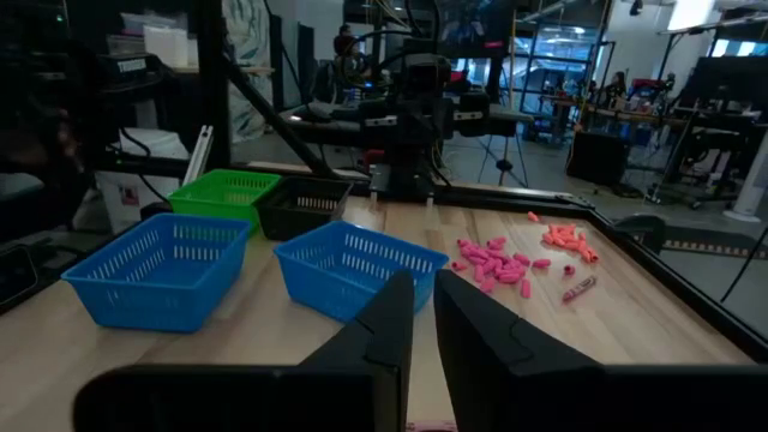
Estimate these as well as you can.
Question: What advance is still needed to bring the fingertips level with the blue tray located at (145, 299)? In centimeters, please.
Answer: 18.2 centimeters

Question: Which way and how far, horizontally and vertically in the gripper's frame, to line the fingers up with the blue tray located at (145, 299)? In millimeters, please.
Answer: left by 213 millimeters / down by 121 millimeters

